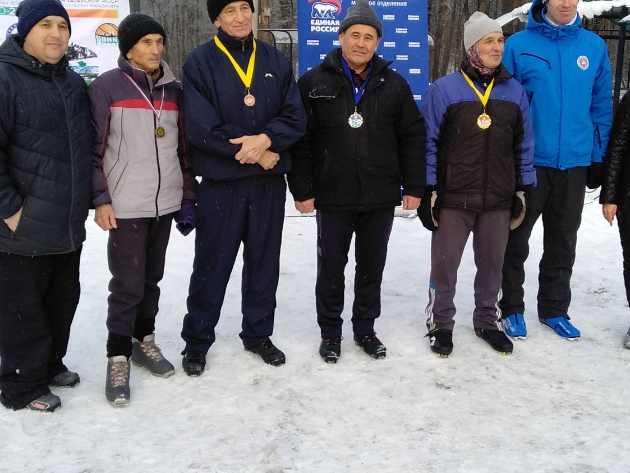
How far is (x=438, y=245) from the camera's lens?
4.03m

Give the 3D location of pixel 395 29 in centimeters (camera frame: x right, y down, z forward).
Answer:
(85, -220, 733)

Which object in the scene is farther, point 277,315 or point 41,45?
point 277,315

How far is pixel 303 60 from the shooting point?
714 cm

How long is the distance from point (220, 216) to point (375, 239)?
892 mm

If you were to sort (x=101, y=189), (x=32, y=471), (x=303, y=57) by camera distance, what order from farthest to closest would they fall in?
(x=303, y=57), (x=101, y=189), (x=32, y=471)

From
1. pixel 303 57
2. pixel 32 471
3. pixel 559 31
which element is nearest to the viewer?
pixel 32 471

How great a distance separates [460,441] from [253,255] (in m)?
1.44

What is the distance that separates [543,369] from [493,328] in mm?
432

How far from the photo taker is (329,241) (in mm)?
3943

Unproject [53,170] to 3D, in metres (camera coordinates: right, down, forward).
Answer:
(-1.19, -0.30, 3.22)

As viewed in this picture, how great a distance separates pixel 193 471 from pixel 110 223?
1266mm

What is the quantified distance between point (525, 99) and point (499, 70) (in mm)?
230

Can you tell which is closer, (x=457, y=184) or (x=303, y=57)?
(x=457, y=184)

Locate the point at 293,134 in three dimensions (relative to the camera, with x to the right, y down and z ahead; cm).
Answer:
(-11, -53, 364)

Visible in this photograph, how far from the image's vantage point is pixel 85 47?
662 centimetres

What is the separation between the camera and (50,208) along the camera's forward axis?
10.6ft

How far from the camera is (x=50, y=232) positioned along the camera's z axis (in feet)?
10.6

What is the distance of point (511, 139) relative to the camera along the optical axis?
390 cm

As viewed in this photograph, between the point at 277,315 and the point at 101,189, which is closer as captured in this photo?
the point at 101,189

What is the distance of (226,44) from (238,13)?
6.6 inches

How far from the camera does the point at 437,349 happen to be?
4.04 meters

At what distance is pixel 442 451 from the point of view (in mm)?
3043
